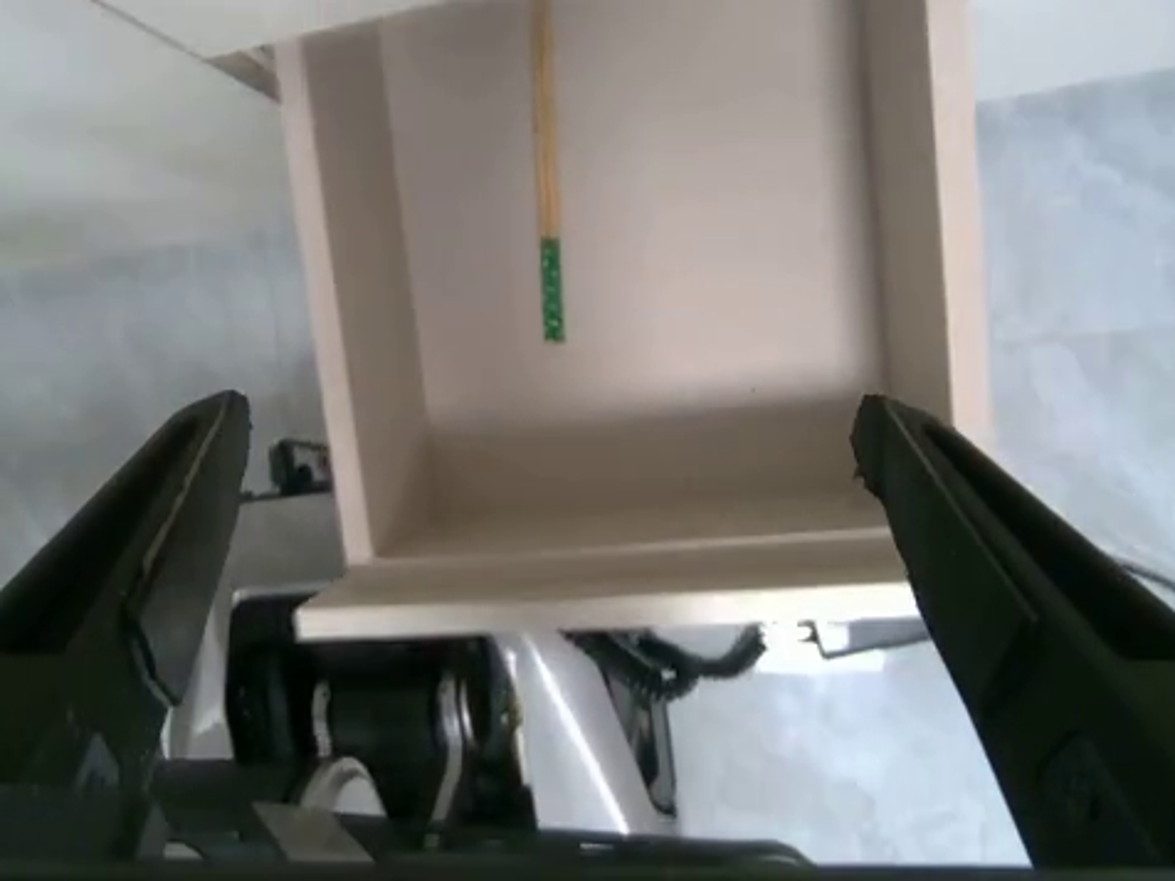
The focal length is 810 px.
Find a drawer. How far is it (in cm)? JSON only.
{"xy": [596, 482], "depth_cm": 57.6}
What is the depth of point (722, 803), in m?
0.93
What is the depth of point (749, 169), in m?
0.52
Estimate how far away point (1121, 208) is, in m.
0.75
